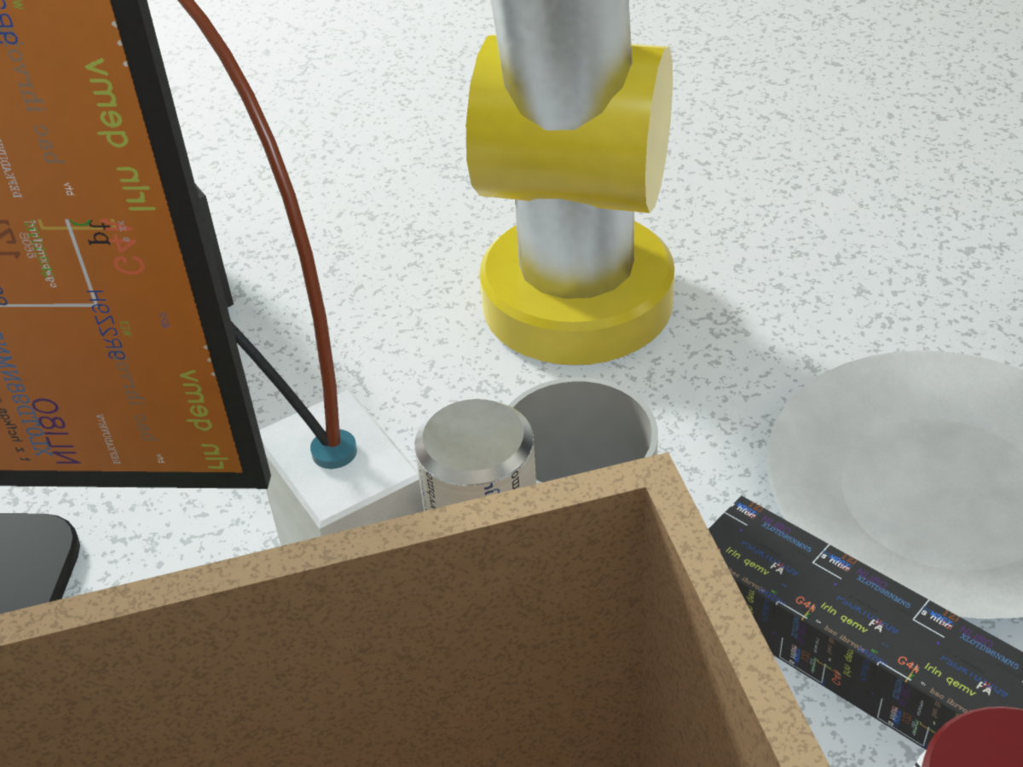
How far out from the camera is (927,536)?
696mm

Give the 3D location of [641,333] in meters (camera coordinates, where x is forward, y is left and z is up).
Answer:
(0.809, -0.079, 0.030)

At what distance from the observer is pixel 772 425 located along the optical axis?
2.519 feet

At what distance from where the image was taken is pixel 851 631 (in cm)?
61.2

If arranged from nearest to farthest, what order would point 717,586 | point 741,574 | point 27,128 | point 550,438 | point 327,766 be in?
1. point 717,586
2. point 27,128
3. point 327,766
4. point 741,574
5. point 550,438

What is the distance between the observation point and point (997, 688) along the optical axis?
0.585m

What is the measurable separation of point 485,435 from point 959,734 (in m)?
0.229

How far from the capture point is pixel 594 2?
25.65 inches

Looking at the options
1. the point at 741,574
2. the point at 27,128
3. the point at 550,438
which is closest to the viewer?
the point at 27,128

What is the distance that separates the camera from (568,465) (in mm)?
724

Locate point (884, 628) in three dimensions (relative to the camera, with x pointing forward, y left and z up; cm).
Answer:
(61.2, -17.2, -11.3)

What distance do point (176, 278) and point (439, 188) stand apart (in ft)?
1.579

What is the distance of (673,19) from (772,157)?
0.222 m

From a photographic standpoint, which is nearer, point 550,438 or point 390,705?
point 390,705

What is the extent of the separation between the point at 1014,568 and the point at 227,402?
40.5cm

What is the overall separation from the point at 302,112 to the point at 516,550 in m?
0.685

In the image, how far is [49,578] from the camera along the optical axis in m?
0.701

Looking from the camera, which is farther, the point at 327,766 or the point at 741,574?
the point at 741,574

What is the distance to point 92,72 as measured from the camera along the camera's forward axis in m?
0.440

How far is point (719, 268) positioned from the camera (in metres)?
0.877

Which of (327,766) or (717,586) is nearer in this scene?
(717,586)

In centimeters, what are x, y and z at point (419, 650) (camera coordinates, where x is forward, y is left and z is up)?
(46.7, 3.3, -9.4)

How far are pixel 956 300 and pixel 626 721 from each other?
43.0 centimetres
